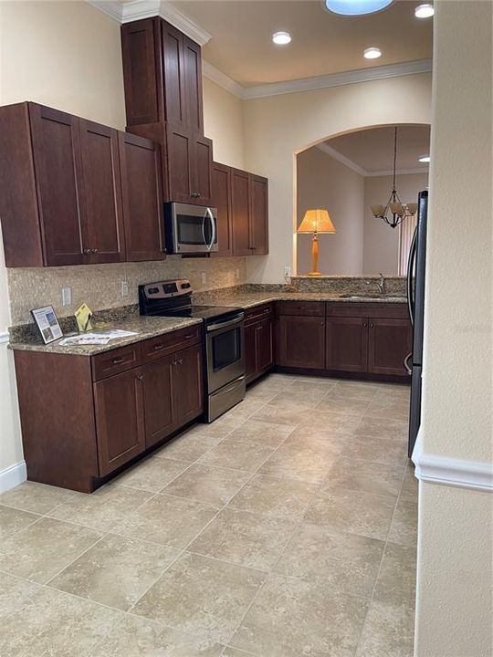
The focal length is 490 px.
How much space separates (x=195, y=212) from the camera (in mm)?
4156

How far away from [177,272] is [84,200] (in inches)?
65.4

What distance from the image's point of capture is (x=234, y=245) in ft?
16.9

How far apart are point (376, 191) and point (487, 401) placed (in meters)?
10.9

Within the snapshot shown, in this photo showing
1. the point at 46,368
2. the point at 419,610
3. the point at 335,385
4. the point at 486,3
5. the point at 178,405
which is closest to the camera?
the point at 486,3

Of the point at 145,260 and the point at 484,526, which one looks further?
the point at 145,260

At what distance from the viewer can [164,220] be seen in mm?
3879

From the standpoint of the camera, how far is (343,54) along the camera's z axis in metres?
4.64

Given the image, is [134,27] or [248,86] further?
[248,86]

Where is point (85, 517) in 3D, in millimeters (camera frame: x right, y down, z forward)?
(-877, 1031, 2666)

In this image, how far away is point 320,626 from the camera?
187 centimetres

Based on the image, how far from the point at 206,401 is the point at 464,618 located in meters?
2.86

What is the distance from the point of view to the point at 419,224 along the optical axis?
3014 mm

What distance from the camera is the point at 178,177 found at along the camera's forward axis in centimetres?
393

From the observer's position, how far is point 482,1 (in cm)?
110

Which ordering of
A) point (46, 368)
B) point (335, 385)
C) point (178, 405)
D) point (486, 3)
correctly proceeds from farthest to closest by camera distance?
point (335, 385)
point (178, 405)
point (46, 368)
point (486, 3)

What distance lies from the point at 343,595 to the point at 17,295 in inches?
95.2

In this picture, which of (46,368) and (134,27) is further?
(134,27)

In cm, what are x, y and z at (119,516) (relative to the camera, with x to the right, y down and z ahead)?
(-69, 102, 267)

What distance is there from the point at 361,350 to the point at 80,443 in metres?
3.15

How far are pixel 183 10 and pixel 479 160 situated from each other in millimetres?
3418

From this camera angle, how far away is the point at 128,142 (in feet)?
11.4

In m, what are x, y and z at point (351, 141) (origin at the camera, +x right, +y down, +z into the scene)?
(1.69, -3.02, 7.93)
